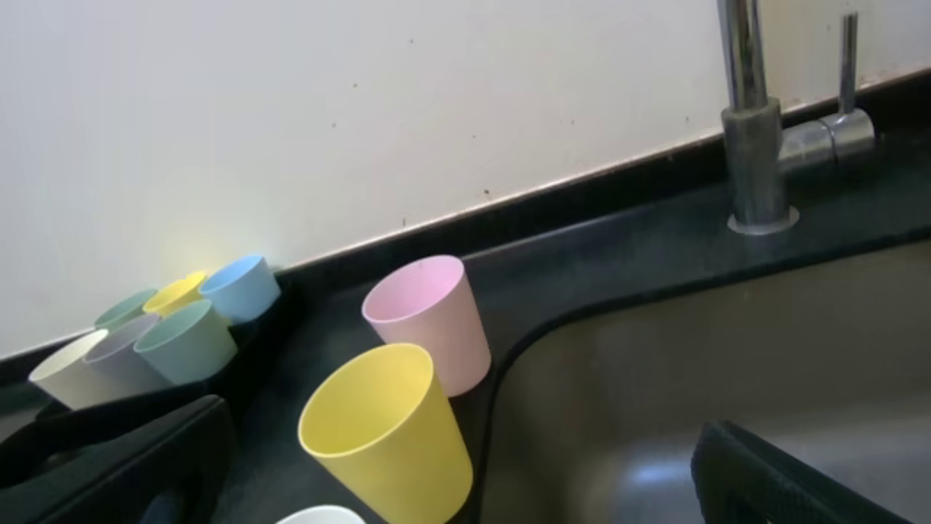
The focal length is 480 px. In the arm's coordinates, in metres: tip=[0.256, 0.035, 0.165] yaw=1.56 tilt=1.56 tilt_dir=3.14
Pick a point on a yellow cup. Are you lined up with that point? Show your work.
Yellow cup: at (422, 472)
Where the gripper would land if lowered straight down: below the picture
Error right in the picture: about -0.069 m
Error up in the picture: about 0.082 m
Picture right, in the arm's axes = (cos(yaw), sin(yaw)) = (cos(1.56), sin(1.56)) = (0.011, 1.000)
Picture up, in the arm's axes = (-sin(yaw), cos(yaw)) = (-1.000, 0.011)
Move = error right * picture right + error up * picture up = -0.069 * (0.011, 1.000) + 0.082 * (-1.000, 0.011) = (-0.083, -0.068) m
Goal = tip + move = (0.256, 0.035) + (-0.083, -0.068) = (0.173, -0.033) m
Distance to move = sqrt((-0.083)^2 + (-0.068)^2) = 0.107 m
Lined up (within 0.02 m)? 0.107 >= 0.02, so no
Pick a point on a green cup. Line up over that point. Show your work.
Green cup: at (185, 347)
Where the gripper would land if lowered straight down: below the picture
Error right in the picture: about -0.310 m
Error up in the picture: about 0.260 m
Picture right, in the arm's axes = (cos(yaw), sin(yaw)) = (cos(1.56), sin(1.56)) = (0.011, 1.000)
Picture up, in the arm's axes = (-sin(yaw), cos(yaw)) = (-1.000, 0.011)
Move = error right * picture right + error up * picture up = -0.310 * (0.011, 1.000) + 0.260 * (-1.000, 0.011) = (-0.263, -0.307) m
Goal = tip + move = (0.256, 0.035) + (-0.263, -0.307) = (-0.007, -0.272) m
Distance to move = sqrt((-0.263)^2 + (-0.307)^2) = 0.404 m
Lined up before the move (within 0.02 m)? 0.404 >= 0.02, so no
